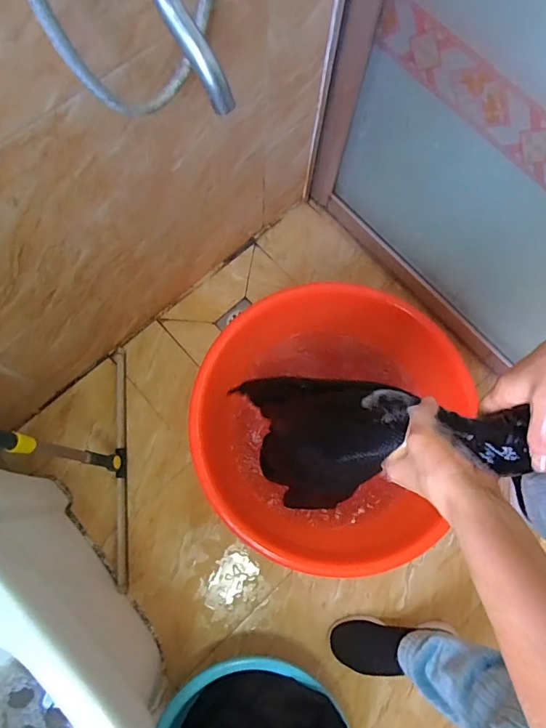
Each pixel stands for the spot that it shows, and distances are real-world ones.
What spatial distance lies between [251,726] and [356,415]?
59.7cm

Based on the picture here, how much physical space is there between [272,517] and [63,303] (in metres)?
0.539

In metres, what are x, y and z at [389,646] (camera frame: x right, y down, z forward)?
(0.221, 0.537, 0.864)

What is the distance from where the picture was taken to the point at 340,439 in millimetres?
469

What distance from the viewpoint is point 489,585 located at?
0.983ft

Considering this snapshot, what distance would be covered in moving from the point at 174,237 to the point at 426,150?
47.0cm

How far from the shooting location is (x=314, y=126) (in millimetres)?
893

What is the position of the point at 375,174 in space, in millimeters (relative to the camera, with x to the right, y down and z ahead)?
(198, -367, 883)

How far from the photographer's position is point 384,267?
1.056m

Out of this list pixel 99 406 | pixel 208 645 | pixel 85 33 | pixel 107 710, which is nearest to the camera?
pixel 85 33

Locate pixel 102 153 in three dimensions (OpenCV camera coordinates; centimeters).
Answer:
(-21.2, -26.2, 56.7)

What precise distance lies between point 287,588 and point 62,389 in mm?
639

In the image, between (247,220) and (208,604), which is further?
(247,220)

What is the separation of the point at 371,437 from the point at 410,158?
580 millimetres

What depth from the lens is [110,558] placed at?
917 millimetres

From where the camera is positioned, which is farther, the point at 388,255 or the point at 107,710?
the point at 388,255

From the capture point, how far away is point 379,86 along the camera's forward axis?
0.726 metres

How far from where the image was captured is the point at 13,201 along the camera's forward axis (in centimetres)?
53.5

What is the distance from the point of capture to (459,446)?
0.368m

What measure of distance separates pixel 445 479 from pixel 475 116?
543 millimetres

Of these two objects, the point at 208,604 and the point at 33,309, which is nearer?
the point at 33,309

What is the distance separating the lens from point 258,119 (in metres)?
0.743

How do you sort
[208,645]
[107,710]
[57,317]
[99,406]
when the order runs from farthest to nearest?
[99,406] → [208,645] → [57,317] → [107,710]
